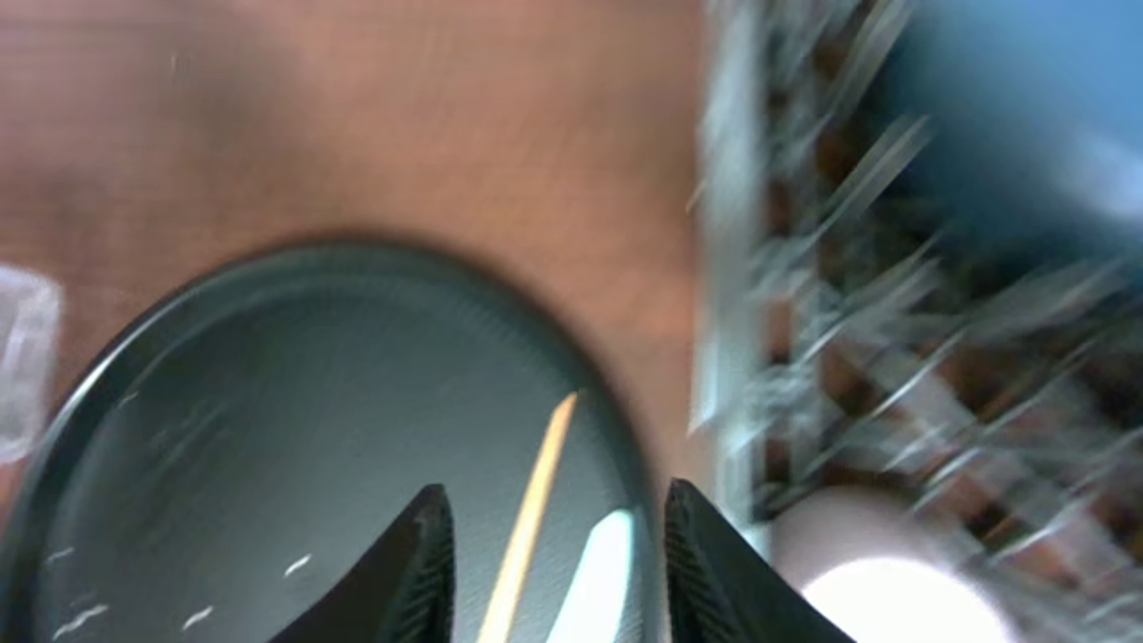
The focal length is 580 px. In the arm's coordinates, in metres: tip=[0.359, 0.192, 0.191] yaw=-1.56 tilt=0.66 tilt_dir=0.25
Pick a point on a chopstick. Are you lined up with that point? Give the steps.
Chopstick: pixel (538, 501)
Where the gripper would land if lowered straight down: (639, 474)
Error right in the picture ≈ -0.050 m
Error up in the picture ≈ -0.013 m
Picture right, in the arm's axes = (cos(yaw), sin(yaw)) = (cos(-1.56), sin(-1.56)) = (0.011, -1.000)
Picture up, in the arm's axes = (-sin(yaw), cos(yaw)) = (1.000, 0.011)
Move = error right · picture right + error up · picture up = -0.050 · (0.011, -1.000) + (-0.013) · (1.000, 0.011) = (-0.014, 0.050) m
Goal = tip + move = (0.359, 0.192) + (-0.014, 0.050) = (0.345, 0.242) m
Distance to move = √((-0.014)² + 0.050²) = 0.052 m
Lined up (within 0.02 m)? 0.052 ≥ 0.02, so no
